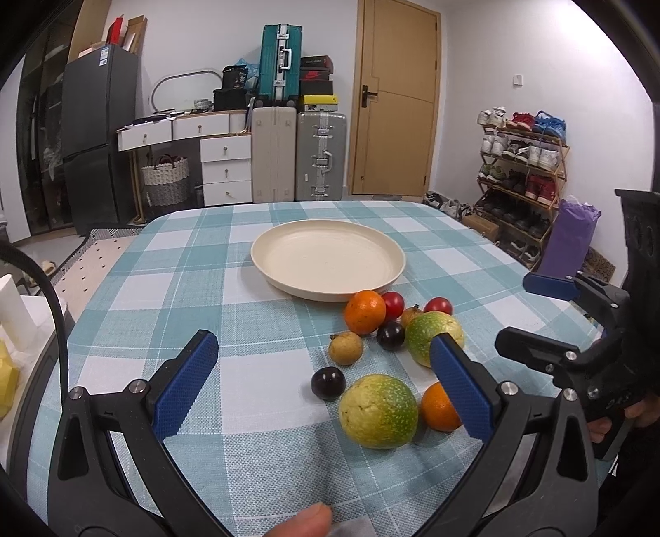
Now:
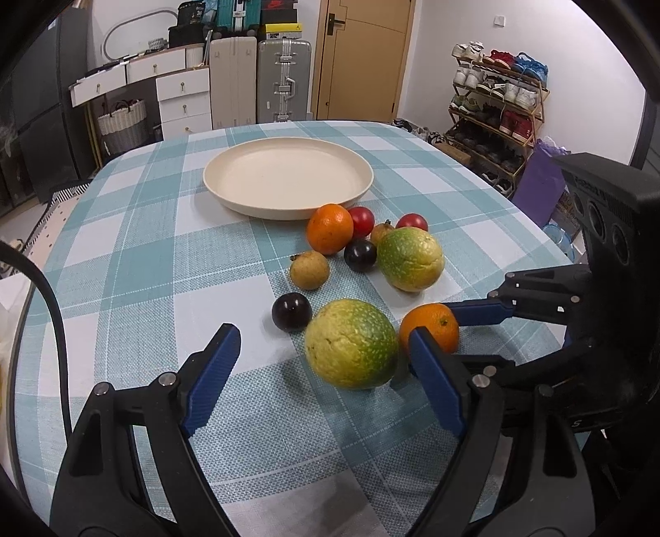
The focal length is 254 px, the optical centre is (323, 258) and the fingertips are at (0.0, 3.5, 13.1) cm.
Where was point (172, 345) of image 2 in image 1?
[216, 400]
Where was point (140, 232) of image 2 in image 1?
[188, 295]
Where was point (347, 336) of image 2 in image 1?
[376, 404]
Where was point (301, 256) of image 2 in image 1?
[340, 336]
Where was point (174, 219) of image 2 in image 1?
[221, 289]
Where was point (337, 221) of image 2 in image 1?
[372, 306]
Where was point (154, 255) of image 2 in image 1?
[202, 319]
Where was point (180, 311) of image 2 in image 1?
[226, 373]
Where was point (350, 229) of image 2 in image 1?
[382, 313]
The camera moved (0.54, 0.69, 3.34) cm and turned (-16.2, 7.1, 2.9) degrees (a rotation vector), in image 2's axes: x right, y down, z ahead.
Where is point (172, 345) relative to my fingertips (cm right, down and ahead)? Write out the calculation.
Match in image 1: (216, 400)
Lens distortion: too large to triangulate
Estimated depth: about 15.5 cm
Right of the camera: about -11.1 cm
Down from the camera: about 6.4 cm
From the fingertips = (right, down, depth) - fingertips = (-11.1, 6.4, 15.5) - (0.0, 3.5, 13.1) = (-11.1, 2.9, 2.4) cm
Would closing now pinch that exact spot? no
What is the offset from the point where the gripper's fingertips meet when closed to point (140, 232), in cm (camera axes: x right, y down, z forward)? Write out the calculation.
Match in image 1: (188, 295)
Lens distortion: too large to triangulate
Estimated depth: about 23.5 cm
Right of the camera: about -21.0 cm
Down from the camera: about -3.0 cm
From the fingertips = (right, down, depth) - fingertips = (-21.0, -3.0, 23.5) - (0.0, 3.5, 13.1) = (-21.0, -6.5, 10.4) cm
Would closing now pinch that exact spot? no
